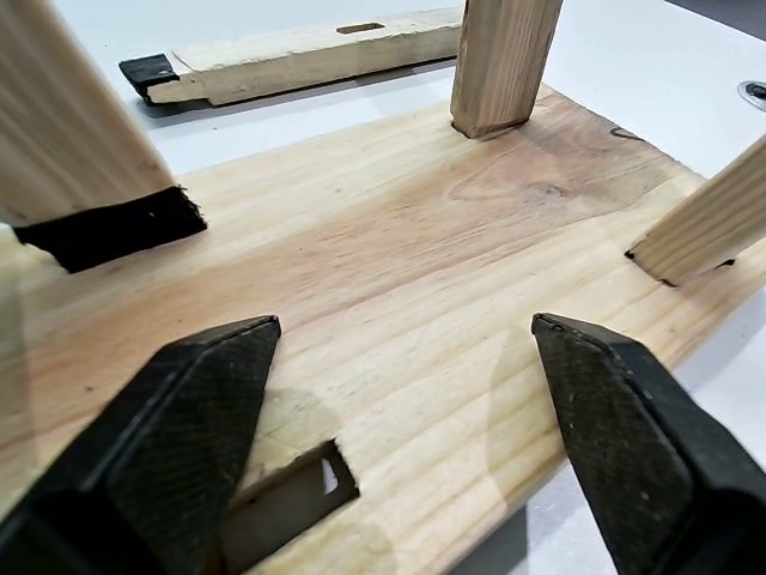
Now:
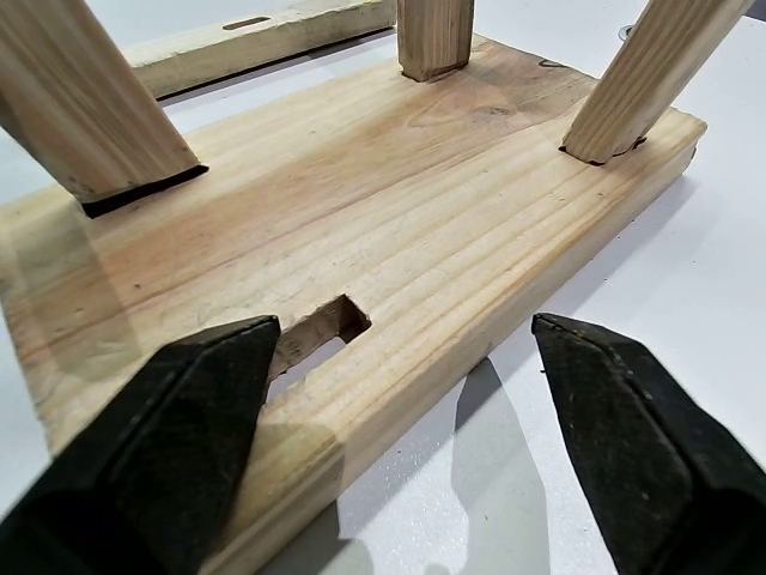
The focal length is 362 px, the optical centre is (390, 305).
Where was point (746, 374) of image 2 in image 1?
out of view
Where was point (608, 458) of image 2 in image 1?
on the gripper
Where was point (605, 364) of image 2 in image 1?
on the gripper
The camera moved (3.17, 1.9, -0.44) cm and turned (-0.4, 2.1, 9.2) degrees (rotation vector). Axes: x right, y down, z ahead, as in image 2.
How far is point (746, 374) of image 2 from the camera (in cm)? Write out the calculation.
Match in image 1: out of view, so can't triangulate
Depth ≈ 12.3 cm
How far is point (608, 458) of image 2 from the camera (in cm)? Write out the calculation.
Match in image 1: it moves with the camera, so can't triangulate
Depth ≈ 6.7 cm
